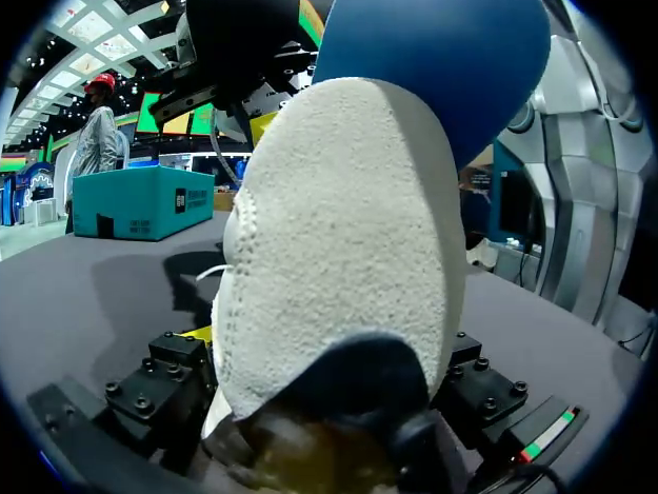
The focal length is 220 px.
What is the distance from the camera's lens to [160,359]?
5.3 cm

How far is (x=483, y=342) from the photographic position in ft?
0.456

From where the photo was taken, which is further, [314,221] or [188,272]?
[188,272]

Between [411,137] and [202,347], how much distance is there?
9.5 centimetres

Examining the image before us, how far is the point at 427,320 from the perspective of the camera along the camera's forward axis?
0.047 m

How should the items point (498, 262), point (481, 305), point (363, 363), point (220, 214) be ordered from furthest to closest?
point (498, 262), point (220, 214), point (481, 305), point (363, 363)

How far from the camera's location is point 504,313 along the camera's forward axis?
0.614 ft

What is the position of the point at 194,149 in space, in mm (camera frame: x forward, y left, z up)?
(4030, 3044, 2217)

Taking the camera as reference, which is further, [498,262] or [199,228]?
[498,262]

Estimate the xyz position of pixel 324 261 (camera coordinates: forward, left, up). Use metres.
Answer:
(0.046, 0.001, -0.003)

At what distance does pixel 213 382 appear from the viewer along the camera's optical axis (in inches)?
2.60

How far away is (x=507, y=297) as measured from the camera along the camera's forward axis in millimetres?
229

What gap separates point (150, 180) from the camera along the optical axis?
0.293 meters

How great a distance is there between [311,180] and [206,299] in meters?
0.178

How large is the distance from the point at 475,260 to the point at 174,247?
2275 mm

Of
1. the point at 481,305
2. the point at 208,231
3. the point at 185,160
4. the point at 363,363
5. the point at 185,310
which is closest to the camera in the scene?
the point at 363,363

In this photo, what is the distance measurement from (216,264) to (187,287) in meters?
0.078

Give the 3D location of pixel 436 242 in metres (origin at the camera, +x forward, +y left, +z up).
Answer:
(0.049, -0.026, 0.001)

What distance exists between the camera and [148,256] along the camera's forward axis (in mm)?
251

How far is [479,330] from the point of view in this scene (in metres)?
0.159

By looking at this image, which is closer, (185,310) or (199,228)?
(185,310)

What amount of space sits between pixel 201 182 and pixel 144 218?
251 millimetres

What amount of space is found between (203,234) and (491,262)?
7.345 ft
